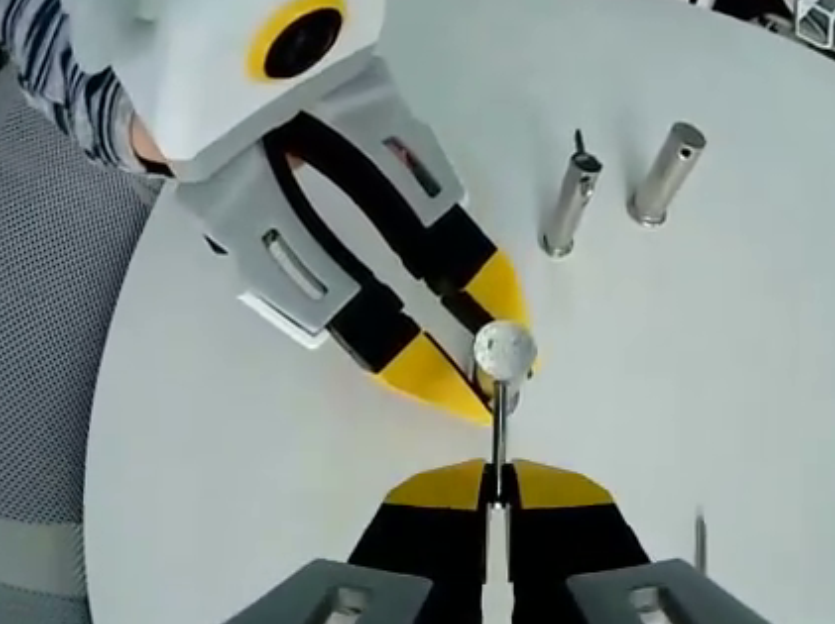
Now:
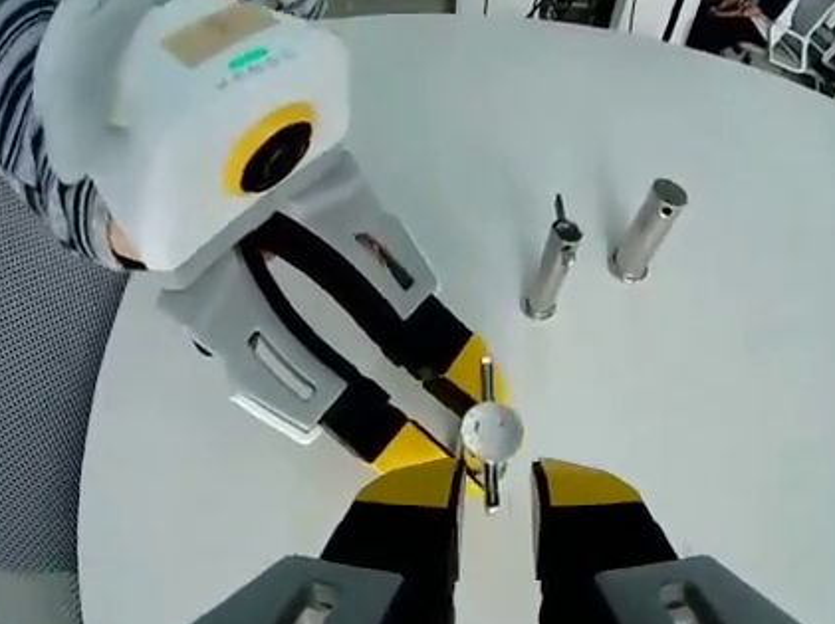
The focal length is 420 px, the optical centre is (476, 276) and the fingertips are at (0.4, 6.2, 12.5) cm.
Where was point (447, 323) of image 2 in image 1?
[471, 235]
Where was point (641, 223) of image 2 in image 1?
[660, 168]
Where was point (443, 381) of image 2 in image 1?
[461, 295]
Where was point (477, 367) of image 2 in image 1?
[498, 281]
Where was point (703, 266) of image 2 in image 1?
[721, 217]
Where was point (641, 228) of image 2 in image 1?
[660, 174]
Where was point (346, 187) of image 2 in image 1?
[376, 92]
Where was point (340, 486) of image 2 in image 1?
[347, 407]
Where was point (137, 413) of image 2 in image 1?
[153, 335]
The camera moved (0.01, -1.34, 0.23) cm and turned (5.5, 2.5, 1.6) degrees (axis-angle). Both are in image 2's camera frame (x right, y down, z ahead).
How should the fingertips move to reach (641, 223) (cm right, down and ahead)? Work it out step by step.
Match in image 1: (660, 168)
Lens distortion: too large to triangulate
Estimated depth ~ 20.3 cm
Right of the camera ~ 8.5 cm
Down from the camera ~ -2.7 cm
From the fingertips = (right, down, depth) - fingertips = (8.5, -2.7, 20.3) - (0.4, 6.2, 12.5) = (8.1, -8.9, 7.8) cm
Would closing now pinch that exact spot? no
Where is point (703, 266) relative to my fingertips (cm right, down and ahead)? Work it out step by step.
Match in image 1: (721, 217)
Lens distortion: too large to triangulate
Estimated depth ~ 24.6 cm
Right of the camera ~ 14.8 cm
Down from the camera ~ -0.7 cm
From the fingertips = (right, down, depth) - fingertips = (14.8, -0.7, 24.6) - (0.4, 6.2, 12.5) = (14.4, -6.9, 12.1) cm
Would closing now pinch that exact spot? no
